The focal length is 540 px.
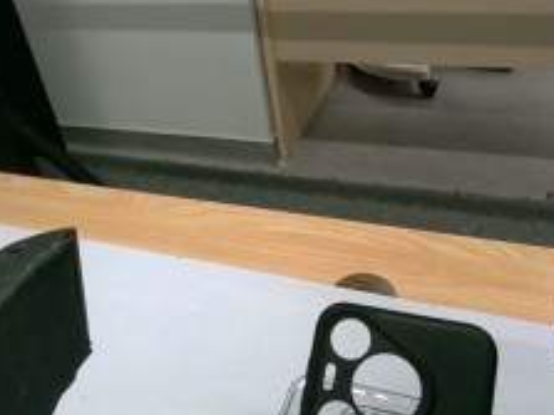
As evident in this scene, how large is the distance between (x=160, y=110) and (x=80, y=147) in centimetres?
39.7

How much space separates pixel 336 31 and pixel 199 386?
1205 mm

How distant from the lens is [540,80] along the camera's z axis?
6.269 ft

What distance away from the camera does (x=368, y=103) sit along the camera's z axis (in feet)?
6.324

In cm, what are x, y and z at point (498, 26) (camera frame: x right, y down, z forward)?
(50.6, -41.5, 123.7)

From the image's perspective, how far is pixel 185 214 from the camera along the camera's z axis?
51.4 cm

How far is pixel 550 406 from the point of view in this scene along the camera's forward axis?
297 millimetres

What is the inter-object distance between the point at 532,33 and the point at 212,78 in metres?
0.836

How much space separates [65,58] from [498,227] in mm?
1368

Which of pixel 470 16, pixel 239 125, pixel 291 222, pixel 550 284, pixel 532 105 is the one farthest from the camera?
pixel 532 105

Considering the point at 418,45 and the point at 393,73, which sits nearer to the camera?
the point at 418,45

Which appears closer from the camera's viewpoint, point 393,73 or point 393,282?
point 393,282

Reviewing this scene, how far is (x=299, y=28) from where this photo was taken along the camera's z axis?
1.413m

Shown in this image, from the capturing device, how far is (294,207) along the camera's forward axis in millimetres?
1513

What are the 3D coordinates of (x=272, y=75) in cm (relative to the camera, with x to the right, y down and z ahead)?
(-1.4, -36.6, 151.0)

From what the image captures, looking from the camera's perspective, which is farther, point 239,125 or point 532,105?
point 532,105

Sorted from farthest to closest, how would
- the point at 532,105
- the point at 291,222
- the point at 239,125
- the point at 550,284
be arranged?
the point at 532,105 > the point at 239,125 > the point at 291,222 > the point at 550,284

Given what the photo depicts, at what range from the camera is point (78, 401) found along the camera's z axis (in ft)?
1.106

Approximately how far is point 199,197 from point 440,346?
141.3 cm

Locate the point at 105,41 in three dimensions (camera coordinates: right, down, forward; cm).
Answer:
(-50.8, -49.3, 160.3)

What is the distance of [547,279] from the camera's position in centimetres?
39.4

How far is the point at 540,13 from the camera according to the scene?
1187mm

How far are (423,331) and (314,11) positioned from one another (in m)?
1.268
